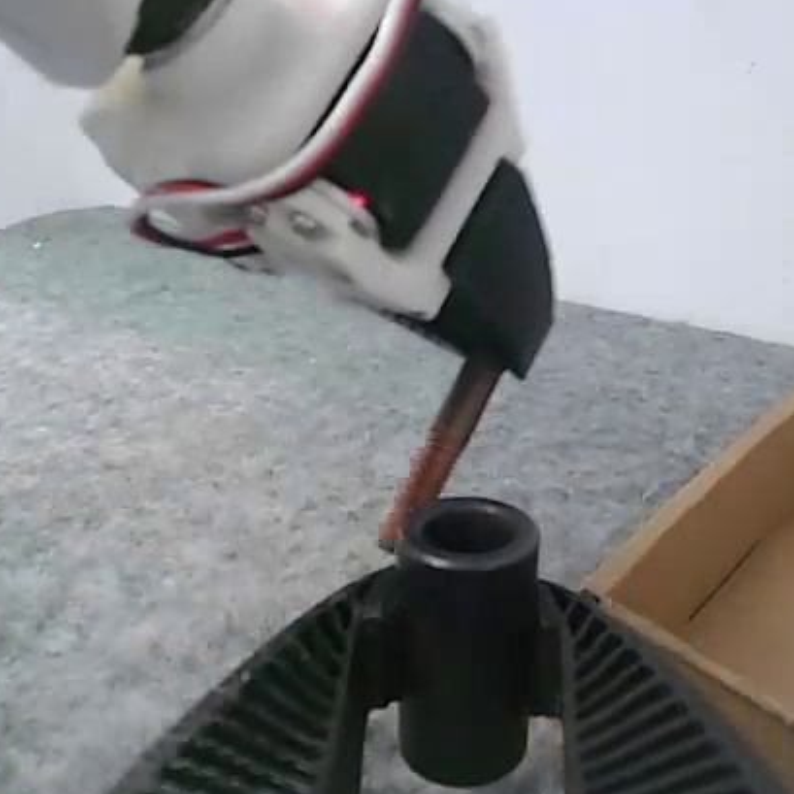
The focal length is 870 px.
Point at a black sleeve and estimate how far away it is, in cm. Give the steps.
Pixel: (466, 678)
Edge pixels: (457, 497), (468, 786)
Apparent size = √((468 - 457)² + (786 - 497)²) = 289 px
True size ≈ 3.7 cm
Depth = focal length · true size / apparent size = 870 · 3.7 / 289 = 11.1 cm
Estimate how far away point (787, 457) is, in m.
0.273
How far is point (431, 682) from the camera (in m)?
0.110
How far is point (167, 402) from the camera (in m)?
0.369
